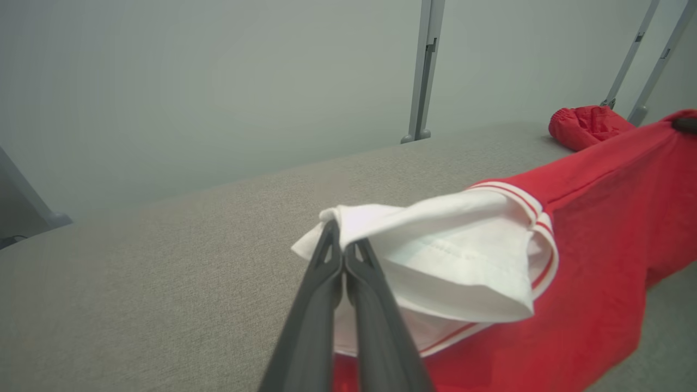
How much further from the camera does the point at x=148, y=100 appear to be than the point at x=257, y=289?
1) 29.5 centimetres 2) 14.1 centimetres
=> 1)
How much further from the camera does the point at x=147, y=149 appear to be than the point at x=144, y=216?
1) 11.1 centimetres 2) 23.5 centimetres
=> 2)
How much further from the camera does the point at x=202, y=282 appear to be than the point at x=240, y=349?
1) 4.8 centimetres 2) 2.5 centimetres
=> 1)
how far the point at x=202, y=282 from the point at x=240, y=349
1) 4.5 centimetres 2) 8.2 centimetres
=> 2)
